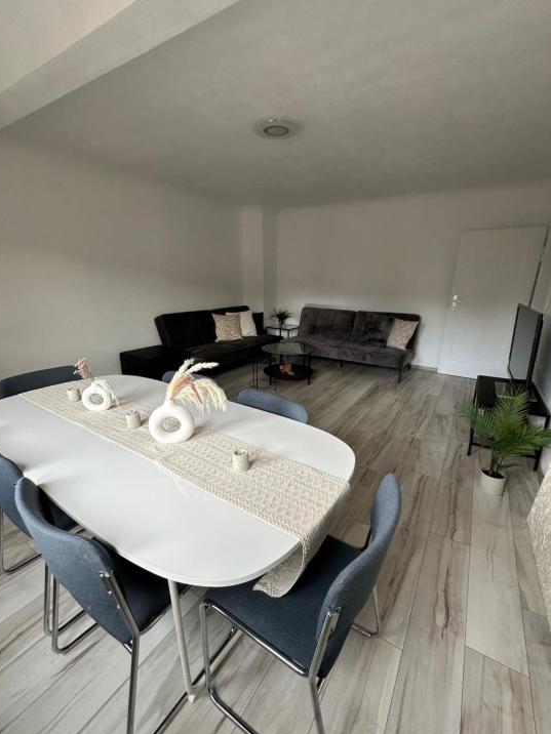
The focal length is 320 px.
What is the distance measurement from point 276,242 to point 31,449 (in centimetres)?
527

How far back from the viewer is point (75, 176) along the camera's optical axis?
129 inches

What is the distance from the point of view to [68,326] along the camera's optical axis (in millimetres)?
3329

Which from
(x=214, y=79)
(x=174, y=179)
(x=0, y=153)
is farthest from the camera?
(x=174, y=179)

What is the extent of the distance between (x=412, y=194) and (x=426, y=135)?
2034 mm

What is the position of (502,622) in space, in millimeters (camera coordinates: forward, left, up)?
(1299, -963, -1088)

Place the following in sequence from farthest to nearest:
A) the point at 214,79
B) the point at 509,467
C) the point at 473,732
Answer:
the point at 509,467 > the point at 214,79 > the point at 473,732

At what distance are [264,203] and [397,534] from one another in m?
5.00

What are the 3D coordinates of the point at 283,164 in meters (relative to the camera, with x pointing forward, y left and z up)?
(3.33, -0.09, 2.07)

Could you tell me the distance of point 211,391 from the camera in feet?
4.29

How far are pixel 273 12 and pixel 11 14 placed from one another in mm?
1093

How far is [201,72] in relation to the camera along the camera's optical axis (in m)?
1.86

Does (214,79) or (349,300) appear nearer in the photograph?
(214,79)

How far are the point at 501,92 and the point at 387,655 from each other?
10.0 feet

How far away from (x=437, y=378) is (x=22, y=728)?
4.76m

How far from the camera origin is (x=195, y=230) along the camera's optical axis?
4662mm

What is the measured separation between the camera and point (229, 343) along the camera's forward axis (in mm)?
4559

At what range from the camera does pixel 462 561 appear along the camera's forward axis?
159 centimetres

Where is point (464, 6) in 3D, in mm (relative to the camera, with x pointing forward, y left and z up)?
(1393, -803, 1528)

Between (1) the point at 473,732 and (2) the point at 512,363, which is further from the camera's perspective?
(2) the point at 512,363

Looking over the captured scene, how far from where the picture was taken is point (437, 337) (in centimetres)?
472

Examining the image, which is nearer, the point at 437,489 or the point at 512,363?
the point at 437,489

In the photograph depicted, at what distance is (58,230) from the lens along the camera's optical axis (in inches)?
126
